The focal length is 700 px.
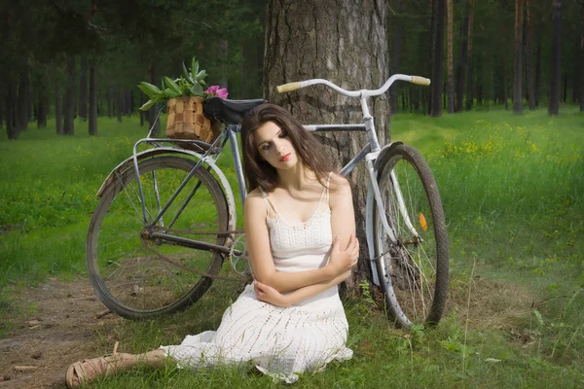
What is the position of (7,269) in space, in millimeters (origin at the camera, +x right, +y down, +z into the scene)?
(-2423, 642, 5980)

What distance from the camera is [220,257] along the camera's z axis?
4.09m

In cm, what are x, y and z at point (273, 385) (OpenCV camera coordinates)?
(-8, 79, 291)

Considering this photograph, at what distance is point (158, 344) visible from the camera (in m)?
3.62

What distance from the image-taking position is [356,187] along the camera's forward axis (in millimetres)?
4086

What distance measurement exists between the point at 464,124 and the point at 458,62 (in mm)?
17845

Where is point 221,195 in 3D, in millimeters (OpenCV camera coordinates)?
(-411, 8, 4090)

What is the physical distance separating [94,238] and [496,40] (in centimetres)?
2885

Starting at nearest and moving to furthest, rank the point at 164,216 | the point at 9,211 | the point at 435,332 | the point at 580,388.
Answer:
the point at 580,388, the point at 435,332, the point at 164,216, the point at 9,211

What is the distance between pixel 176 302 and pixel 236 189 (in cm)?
601

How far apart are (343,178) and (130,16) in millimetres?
11076

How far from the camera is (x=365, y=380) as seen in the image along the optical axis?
9.80 ft

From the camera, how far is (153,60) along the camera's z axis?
68.5ft

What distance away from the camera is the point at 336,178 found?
10.7 ft

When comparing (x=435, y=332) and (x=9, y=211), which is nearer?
(x=435, y=332)

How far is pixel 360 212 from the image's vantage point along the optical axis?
13.3 ft

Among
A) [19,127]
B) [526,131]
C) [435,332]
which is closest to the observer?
[435,332]

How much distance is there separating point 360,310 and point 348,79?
4.35 ft

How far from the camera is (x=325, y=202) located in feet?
10.6

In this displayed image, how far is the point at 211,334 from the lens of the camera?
3297 mm

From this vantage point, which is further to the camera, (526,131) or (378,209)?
(526,131)

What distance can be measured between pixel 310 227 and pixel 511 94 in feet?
144

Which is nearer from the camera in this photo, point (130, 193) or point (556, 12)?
point (130, 193)
